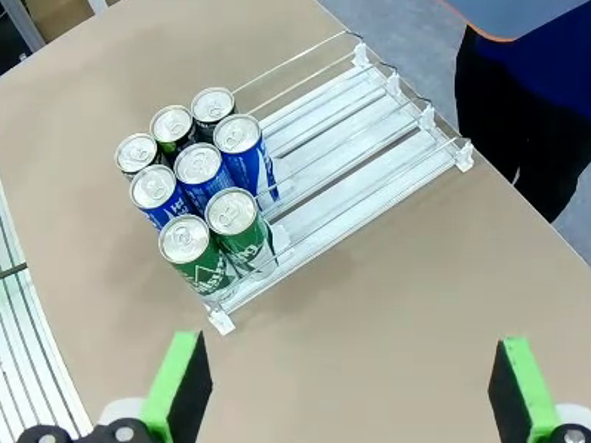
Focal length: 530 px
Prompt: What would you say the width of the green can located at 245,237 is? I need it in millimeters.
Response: 50 mm

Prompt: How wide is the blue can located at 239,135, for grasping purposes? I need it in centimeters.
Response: 4.5 cm

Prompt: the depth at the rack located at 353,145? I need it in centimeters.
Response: 69.9 cm

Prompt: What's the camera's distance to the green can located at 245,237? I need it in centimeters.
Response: 51.3 cm

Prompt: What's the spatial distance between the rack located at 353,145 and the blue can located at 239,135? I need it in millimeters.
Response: 190 mm

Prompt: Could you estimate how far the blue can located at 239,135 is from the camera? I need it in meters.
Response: 0.554 m

